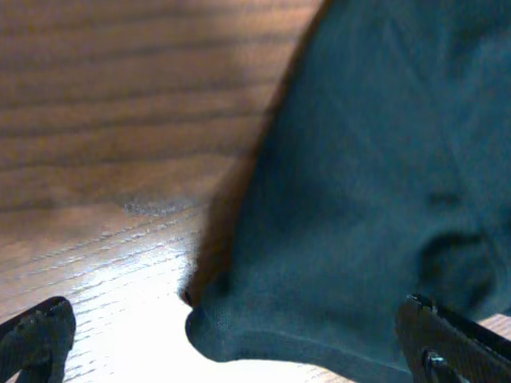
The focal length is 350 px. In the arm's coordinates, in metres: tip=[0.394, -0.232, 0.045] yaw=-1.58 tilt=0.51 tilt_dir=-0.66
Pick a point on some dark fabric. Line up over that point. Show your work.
Dark fabric: pixel (410, 200)
Going straight down, the gripper lands at: (194, 265)
Offset right in the image: about 0.106 m
Offset up in the image: about 0.026 m
Image right, in the arm's axes = (cos(yaw), sin(yaw)) = (cos(-1.58), sin(-1.58)) = (-0.009, -1.000)
Image up, in the arm's axes = (-sin(yaw), cos(yaw)) = (1.000, -0.009)
Move = offset right * image right + offset up * image up = 0.106 * (-0.009, -1.000) + 0.026 * (1.000, -0.009) = (0.025, -0.106) m
New position = tip + move = (0.394, -0.232) + (0.025, -0.106) = (0.419, -0.338) m
Distance to move = sqrt(0.025^2 + (-0.106)^2) = 0.109 m
Lined up already (within 0.02 m)? 0.109 >= 0.02, so no
